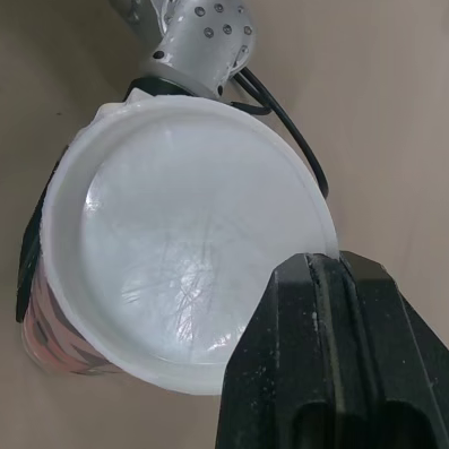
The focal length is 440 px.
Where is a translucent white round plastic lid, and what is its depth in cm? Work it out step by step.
Location: (180, 200)
Edges: (84, 337), (266, 128)
Apparent size = √((266 − 84)² + (337 − 128)²) = 277 px
Physical size ≈ 6.3 cm
Depth = focal length × physical size / apparent size = 440 × 6.3 / 277 = 10.0 cm
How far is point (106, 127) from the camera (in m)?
0.095
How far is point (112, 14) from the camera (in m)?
0.283
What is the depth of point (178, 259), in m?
0.108
